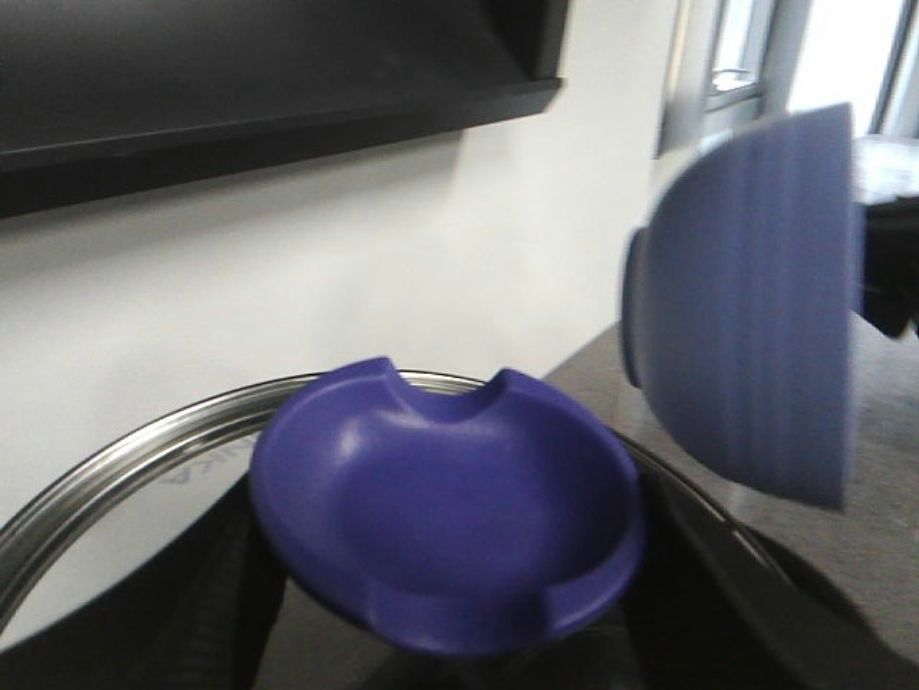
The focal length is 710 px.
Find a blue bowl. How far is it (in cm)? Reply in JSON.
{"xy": [744, 265], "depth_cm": 21.8}
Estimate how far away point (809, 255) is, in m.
0.206
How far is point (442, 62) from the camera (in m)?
0.399
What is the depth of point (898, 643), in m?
0.461
